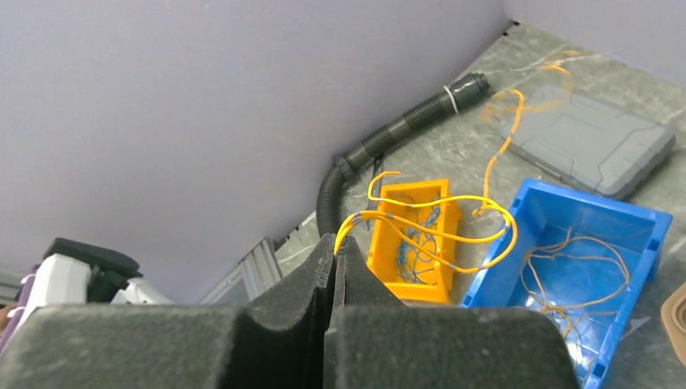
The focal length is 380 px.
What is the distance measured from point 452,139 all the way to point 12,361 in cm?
71.9

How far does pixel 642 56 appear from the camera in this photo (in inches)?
21.19

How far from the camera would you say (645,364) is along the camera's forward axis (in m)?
0.410

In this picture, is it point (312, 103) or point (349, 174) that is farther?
point (349, 174)

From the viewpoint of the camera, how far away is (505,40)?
733 millimetres

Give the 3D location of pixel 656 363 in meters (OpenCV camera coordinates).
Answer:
(0.350, 0.188, 0.405)

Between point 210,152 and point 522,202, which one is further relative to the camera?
point 210,152

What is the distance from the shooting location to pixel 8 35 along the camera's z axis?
1.594 feet

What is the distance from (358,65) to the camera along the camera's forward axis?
2.301 feet

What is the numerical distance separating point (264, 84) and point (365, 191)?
0.931 feet

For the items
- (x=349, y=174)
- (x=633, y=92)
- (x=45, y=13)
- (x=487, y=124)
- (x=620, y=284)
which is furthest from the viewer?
(x=349, y=174)

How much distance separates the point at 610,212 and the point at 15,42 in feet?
2.481

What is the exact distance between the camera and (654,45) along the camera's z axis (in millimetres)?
506

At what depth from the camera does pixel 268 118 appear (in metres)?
0.694

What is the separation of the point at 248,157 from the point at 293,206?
174mm

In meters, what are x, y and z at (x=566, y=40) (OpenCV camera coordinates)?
(0.398, -0.275, 0.654)

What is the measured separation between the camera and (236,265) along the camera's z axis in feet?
2.933

